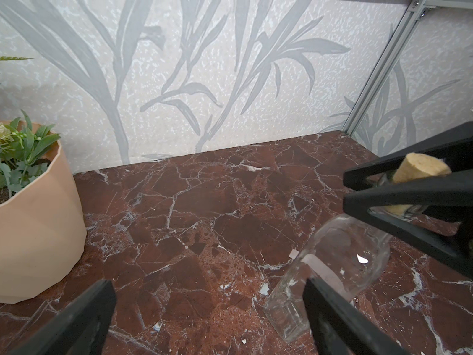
gripper pushed 5 centimetres where it points... still short of the flower pot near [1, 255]?
=> Yes.
how far should the hand go to the side and up or down to be in front of the cork
Round it.
=> The lateral and vertical move bringing the gripper in line with the cork is 13 centimetres right and 4 centimetres up.
With respect to the gripper, is the flower pot located on the left or on the right?
=> Aligning the TCP with the flower pot requires a shift to the left.
distance from camera to the cork? Round it.
=> The cork is at a depth of 12 centimetres.
